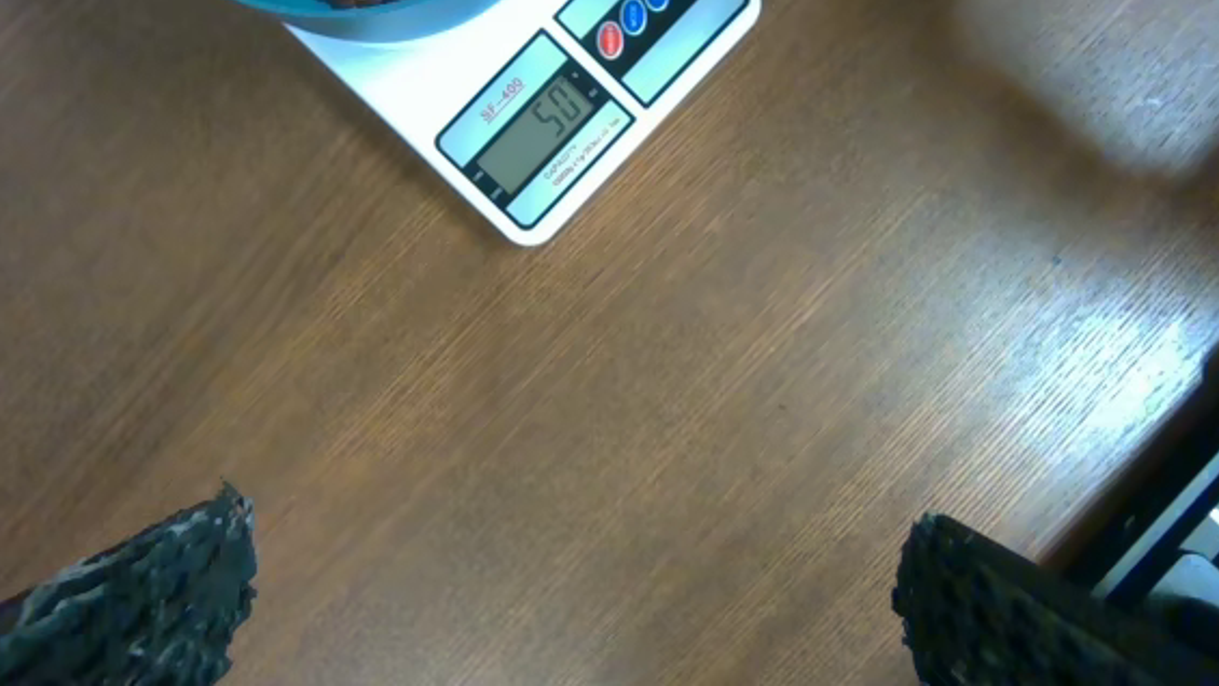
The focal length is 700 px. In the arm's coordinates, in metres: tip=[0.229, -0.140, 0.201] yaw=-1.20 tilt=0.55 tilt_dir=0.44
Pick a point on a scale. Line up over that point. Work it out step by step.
Scale: at (678, 7)
Spot straight below the gripper: (606, 419)
Offset right in the image: about 0.029 m
Offset up in the image: about 0.177 m
Image right, in the arm's axes = (cos(yaw), sin(yaw)) = (cos(-1.20), sin(-1.20)) = (0.362, -0.932)
Image up, in the arm's axes = (-sin(yaw), cos(yaw)) = (0.932, 0.362)
Move = offset right * image right + offset up * image up = 0.029 * (0.362, -0.932) + 0.177 * (0.932, 0.362) = (0.175, 0.037) m
Target = tip + move = (0.229, -0.140) + (0.175, 0.037) = (0.404, -0.103) m
Length of the move = sqrt(0.175^2 + 0.037^2) = 0.179 m
Lined up before the move (within 0.02 m)? 0.179 >= 0.02, so no
